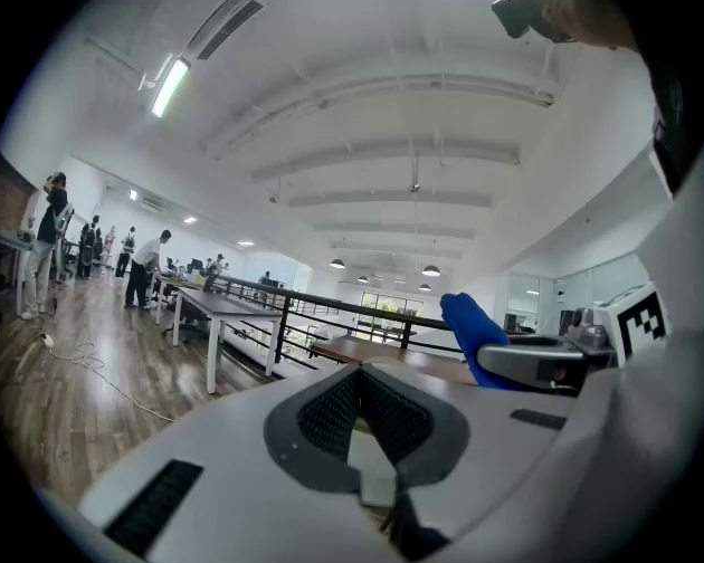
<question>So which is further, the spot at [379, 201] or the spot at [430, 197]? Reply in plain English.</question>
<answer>Of the pair the spot at [379, 201] and the spot at [430, 197], the one farther out is the spot at [379, 201].</answer>
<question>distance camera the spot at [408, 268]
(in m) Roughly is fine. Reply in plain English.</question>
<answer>Seen from the camera, the spot at [408, 268] lies at a depth of 6.1m.</answer>
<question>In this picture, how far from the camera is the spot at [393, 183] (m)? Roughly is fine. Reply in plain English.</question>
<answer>The range from the camera to the spot at [393, 183] is 3.3m.</answer>
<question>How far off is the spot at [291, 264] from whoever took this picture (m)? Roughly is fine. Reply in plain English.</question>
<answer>Seen from the camera, the spot at [291, 264] lies at a depth of 5.7m.</answer>
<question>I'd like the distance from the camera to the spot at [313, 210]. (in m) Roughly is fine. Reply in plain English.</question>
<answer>In camera coordinates, the spot at [313, 210] has a depth of 4.8m.</answer>
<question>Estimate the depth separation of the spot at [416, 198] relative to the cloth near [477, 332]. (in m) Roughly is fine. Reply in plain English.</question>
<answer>The distance from the camera to the spot at [416, 198] exceeds that to the cloth near [477, 332] by 3.3m.</answer>
